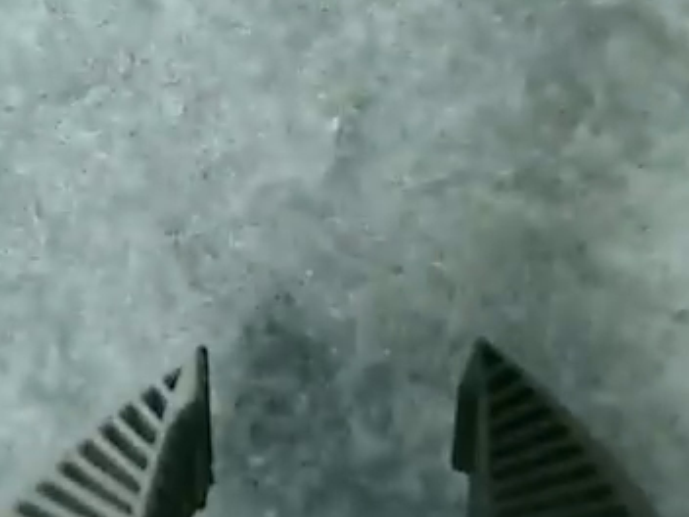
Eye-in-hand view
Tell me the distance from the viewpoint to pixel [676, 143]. 157 mm from the camera.
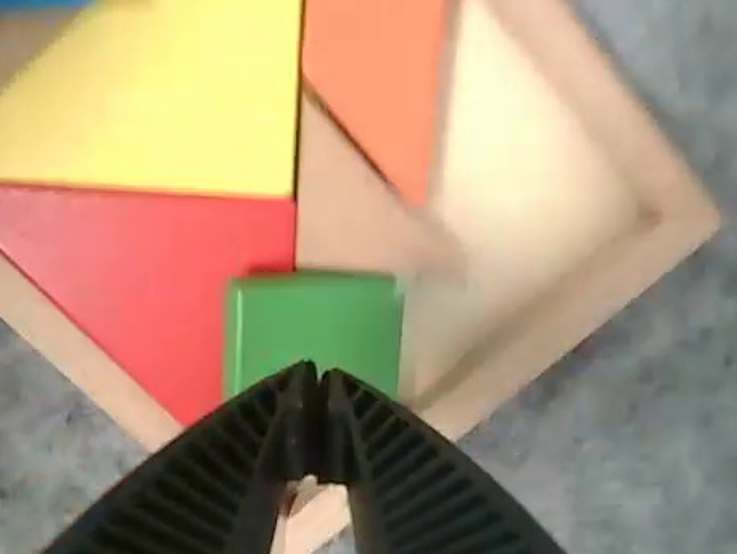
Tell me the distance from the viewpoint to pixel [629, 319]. 159 mm from the camera.
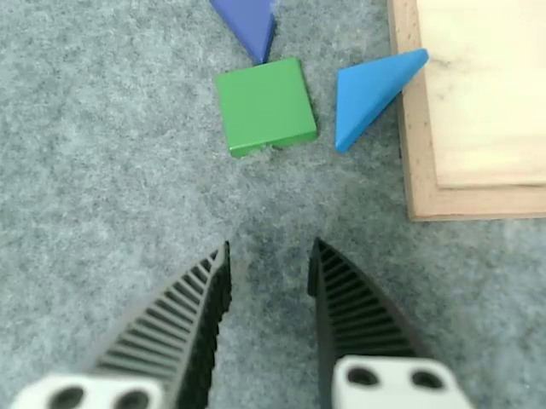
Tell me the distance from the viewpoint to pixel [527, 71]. 156 mm from the camera.
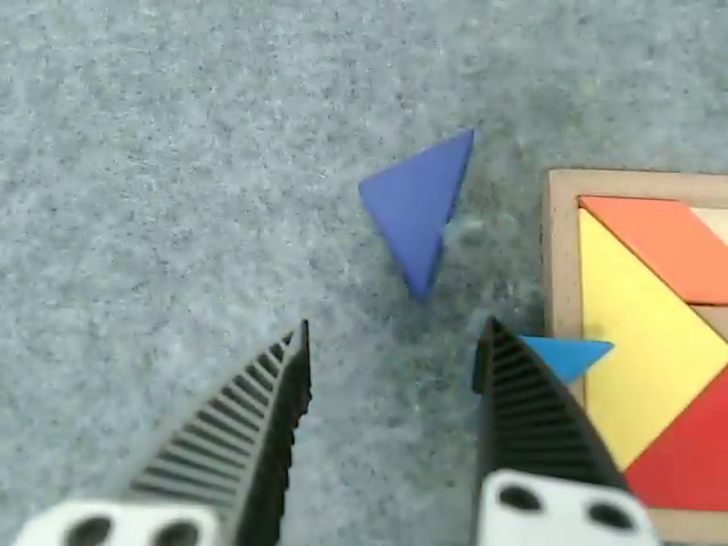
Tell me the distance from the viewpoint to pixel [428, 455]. 172 mm from the camera.
